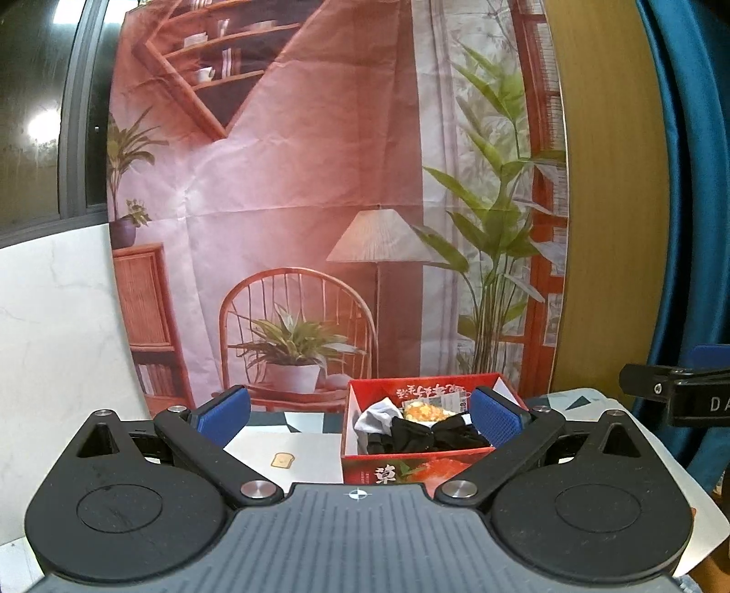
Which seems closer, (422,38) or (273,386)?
(422,38)

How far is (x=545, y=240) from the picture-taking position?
0.756 m

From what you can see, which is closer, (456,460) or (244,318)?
(456,460)

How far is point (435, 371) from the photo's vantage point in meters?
0.875

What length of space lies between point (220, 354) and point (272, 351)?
153mm

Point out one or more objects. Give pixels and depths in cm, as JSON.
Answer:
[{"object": "printed backdrop", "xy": [320, 183], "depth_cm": 73.9}, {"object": "small toast-shaped sticker", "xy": [283, 461], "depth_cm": 60.3}]

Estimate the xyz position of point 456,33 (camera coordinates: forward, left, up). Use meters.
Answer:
(0.612, -0.244, 0.680)

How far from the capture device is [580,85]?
595mm

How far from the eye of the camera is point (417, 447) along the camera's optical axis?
19.55 inches

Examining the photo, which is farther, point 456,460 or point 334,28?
point 334,28

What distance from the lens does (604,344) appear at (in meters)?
0.747

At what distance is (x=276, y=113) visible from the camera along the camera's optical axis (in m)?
0.688

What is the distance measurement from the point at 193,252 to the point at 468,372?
2.593 feet

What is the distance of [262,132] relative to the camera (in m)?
0.703

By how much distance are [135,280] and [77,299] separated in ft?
0.985

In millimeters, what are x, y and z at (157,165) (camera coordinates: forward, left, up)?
(721, 527, 373)

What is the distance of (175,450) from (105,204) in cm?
133.1

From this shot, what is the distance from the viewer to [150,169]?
723 millimetres
